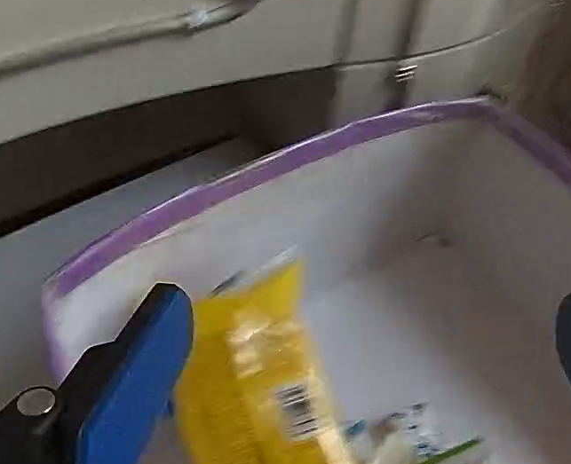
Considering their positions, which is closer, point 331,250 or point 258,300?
point 258,300

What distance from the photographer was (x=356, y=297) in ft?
1.058

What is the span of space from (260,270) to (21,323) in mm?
148

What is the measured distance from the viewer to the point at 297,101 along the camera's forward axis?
333mm

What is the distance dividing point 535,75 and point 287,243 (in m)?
0.354

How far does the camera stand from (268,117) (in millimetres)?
358

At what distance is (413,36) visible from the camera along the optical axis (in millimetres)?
295

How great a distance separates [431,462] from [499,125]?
177mm

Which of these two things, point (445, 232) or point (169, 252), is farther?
point (445, 232)

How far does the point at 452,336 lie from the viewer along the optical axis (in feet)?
1.015

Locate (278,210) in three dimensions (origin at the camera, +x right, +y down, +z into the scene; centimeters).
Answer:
(-0.3, -1.0, 25.9)

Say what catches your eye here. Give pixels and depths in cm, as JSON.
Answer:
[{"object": "yellow pack", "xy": [267, 429], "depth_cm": 20.3}, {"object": "white box", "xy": [560, 172], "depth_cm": 25.2}]

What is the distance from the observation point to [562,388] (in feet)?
0.943

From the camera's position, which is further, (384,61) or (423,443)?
(384,61)

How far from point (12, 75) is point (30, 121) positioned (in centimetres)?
2.8

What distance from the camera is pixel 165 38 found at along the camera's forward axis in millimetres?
237

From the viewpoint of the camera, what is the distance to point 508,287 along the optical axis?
0.320 m

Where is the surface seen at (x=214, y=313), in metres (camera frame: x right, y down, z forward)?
(-0.030, 0.035, 0.231)
